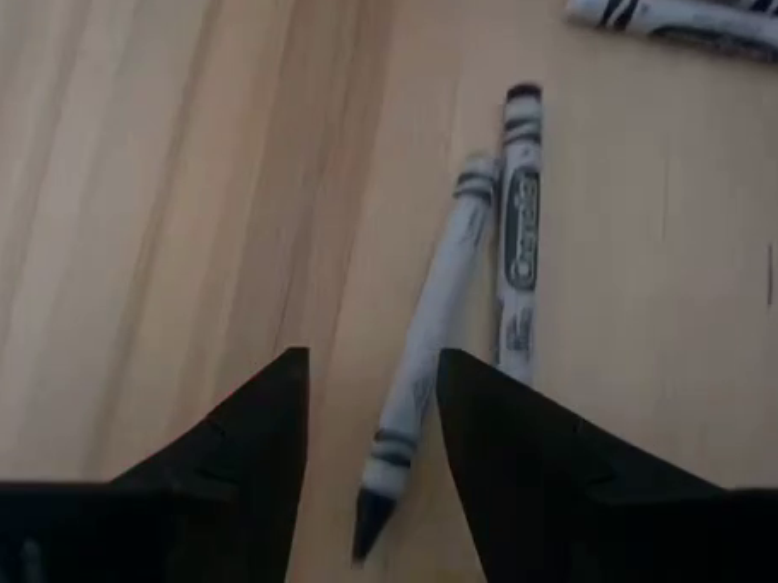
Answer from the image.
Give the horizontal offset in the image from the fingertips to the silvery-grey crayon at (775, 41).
right 92 mm
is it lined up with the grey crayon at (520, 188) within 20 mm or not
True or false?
false
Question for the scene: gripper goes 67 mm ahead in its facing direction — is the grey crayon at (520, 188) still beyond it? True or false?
false
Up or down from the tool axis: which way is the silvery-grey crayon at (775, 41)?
up
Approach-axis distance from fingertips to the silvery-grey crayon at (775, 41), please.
41 mm
